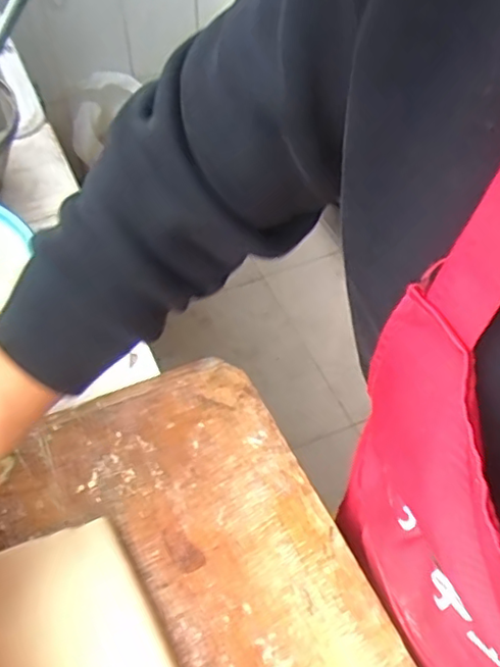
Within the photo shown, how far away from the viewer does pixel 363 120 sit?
0.232 m

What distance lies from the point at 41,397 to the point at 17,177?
55.8cm

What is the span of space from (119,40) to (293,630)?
1480 mm

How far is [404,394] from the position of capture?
10.16 inches

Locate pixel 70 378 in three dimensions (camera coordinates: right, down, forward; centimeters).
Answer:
(-10.7, 2.7, 37.0)

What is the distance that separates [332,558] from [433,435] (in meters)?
0.322

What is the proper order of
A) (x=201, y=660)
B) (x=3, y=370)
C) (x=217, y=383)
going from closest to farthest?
(x=3, y=370) → (x=201, y=660) → (x=217, y=383)

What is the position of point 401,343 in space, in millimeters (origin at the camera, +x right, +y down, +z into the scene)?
(58, 4, 245)

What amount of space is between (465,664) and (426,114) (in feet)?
1.127

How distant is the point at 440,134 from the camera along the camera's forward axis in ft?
0.701

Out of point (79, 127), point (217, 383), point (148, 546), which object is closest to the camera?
point (148, 546)

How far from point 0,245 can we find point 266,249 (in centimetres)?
46.3

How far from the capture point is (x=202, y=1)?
5.308ft

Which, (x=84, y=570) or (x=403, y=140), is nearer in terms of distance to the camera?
(x=403, y=140)

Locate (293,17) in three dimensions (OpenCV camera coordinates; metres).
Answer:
(0.017, -0.125, 0.253)

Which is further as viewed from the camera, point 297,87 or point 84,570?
point 84,570

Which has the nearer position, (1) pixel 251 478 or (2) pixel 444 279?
(2) pixel 444 279

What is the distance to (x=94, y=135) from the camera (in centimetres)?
153.2

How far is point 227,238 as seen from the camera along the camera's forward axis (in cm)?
33.2

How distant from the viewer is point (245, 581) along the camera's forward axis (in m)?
0.518

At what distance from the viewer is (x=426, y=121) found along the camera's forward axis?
8.49 inches

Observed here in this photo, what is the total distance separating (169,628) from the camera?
1.619ft

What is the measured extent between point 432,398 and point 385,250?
58 millimetres
